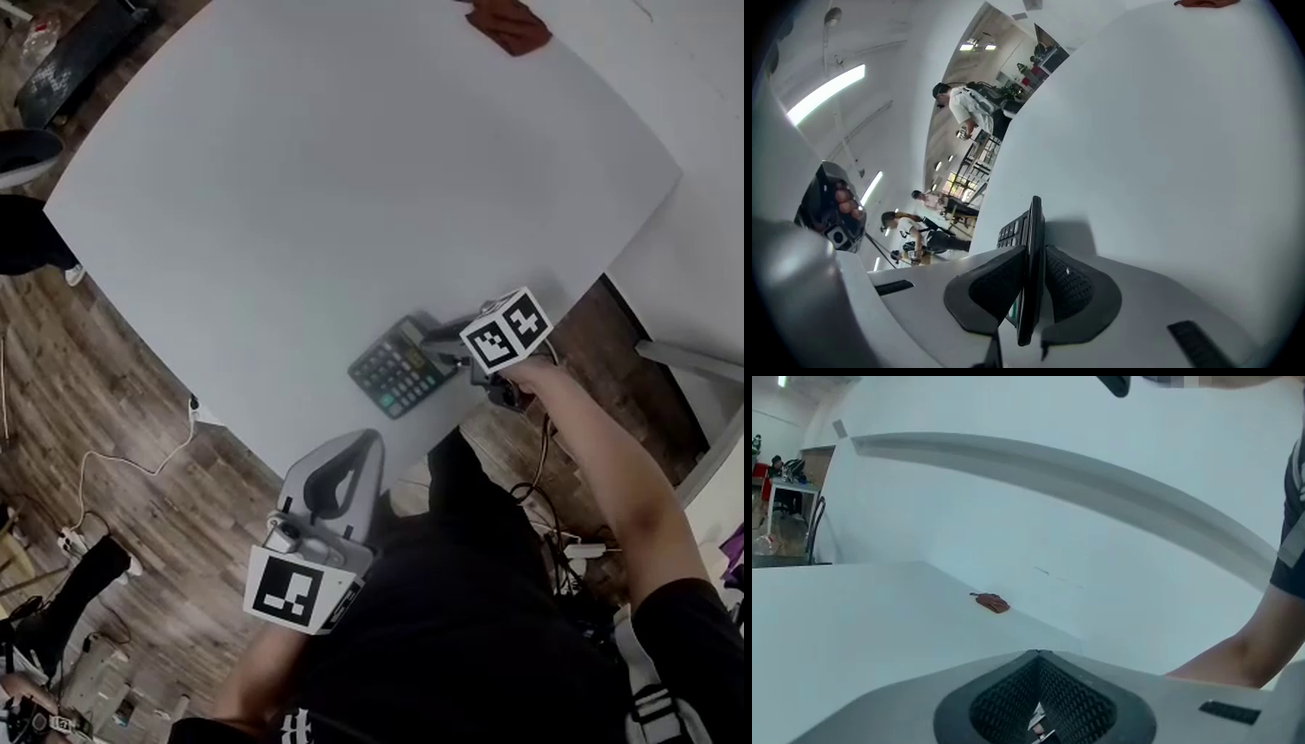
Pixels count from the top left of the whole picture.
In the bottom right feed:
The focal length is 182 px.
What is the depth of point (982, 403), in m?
0.709
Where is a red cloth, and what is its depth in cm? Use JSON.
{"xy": [993, 602], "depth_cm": 82.9}
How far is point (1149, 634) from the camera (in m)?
0.650
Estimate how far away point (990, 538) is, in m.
0.849
